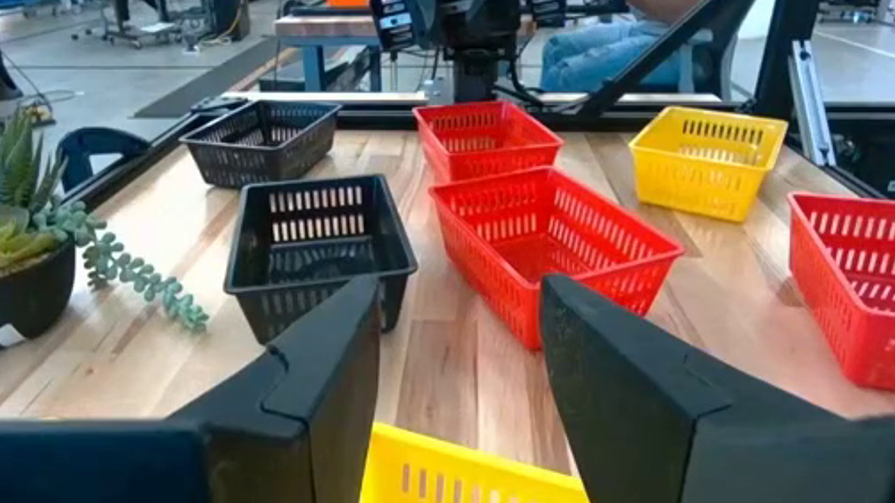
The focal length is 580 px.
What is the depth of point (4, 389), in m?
0.33
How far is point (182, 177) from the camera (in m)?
0.61
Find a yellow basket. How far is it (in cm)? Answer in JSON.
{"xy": [434, 480], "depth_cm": 22.6}
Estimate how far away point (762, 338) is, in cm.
35.8
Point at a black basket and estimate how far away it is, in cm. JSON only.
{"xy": [262, 132], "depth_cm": 71.6}
